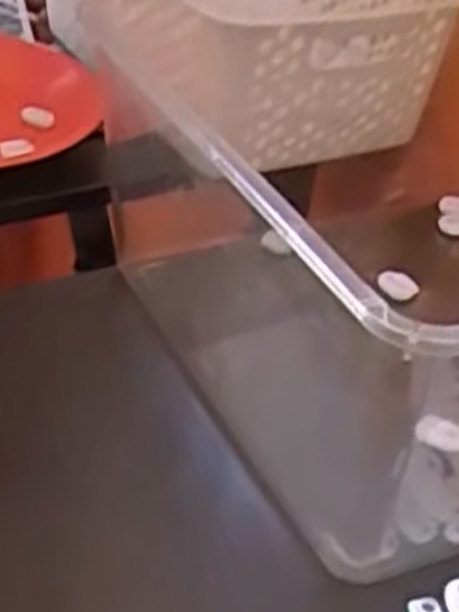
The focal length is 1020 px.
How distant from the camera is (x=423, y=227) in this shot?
65.4cm

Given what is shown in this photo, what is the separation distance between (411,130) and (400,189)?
4.6 cm

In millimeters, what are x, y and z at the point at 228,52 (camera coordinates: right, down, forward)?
(-1, -152, 616)

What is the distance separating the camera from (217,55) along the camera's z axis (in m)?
0.622

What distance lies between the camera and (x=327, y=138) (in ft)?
2.270

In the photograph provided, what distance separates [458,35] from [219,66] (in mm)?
182

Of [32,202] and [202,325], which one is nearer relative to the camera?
[202,325]

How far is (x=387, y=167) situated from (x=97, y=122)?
0.714 feet

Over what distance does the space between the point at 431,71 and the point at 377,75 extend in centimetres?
5.9

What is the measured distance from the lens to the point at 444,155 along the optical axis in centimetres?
70.1

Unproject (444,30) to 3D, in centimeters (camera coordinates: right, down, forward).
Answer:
(14.3, -18.4, 69.6)

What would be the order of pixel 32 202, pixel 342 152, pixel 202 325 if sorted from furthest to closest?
pixel 342 152, pixel 32 202, pixel 202 325

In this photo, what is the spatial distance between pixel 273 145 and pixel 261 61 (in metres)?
0.066

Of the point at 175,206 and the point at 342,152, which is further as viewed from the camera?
the point at 342,152

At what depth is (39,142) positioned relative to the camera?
2.150 ft

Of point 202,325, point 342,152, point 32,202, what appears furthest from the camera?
point 342,152

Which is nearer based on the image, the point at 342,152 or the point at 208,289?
the point at 208,289

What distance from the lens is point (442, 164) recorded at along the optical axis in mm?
695

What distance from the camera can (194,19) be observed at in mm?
604

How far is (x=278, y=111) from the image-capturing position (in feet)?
2.144

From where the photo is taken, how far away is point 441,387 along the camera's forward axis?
18.96 inches

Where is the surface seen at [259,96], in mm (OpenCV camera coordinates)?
(19, -131, 642)

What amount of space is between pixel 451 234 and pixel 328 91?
121 millimetres
